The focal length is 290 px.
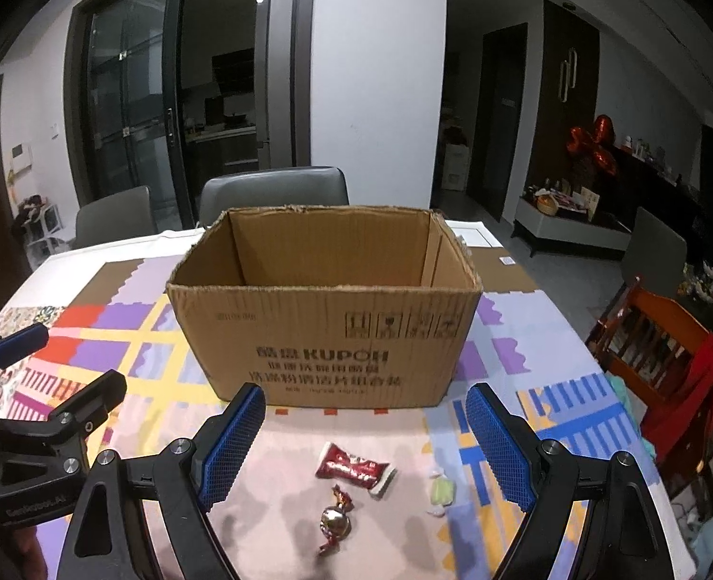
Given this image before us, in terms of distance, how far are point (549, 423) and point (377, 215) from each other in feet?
0.984

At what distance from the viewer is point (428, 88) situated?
1.090 m

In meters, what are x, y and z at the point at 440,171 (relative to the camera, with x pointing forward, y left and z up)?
(3.272, -1.010, 1.453)

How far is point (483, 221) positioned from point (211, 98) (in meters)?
3.527

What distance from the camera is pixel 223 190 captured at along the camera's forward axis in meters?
0.645

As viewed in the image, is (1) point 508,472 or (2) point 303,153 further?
(2) point 303,153

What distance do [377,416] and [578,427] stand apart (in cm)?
23.7

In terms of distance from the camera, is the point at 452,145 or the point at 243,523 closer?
the point at 243,523

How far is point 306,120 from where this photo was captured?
1162mm

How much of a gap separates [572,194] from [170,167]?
3010mm

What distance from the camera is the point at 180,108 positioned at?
1147mm

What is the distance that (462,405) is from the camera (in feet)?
0.912

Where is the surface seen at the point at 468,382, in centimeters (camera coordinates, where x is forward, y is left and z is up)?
(30.1, -12.6, -10.4)

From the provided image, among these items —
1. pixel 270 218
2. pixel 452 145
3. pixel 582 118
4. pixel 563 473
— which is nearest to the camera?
pixel 563 473

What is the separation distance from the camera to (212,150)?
9.336 feet

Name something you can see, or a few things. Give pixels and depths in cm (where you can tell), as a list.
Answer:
- table (76, 261)
- pale green candy (441, 492): 19.4 cm
- red snack packet (354, 468): 21.0 cm

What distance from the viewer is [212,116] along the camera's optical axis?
2.922m

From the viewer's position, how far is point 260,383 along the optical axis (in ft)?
0.809
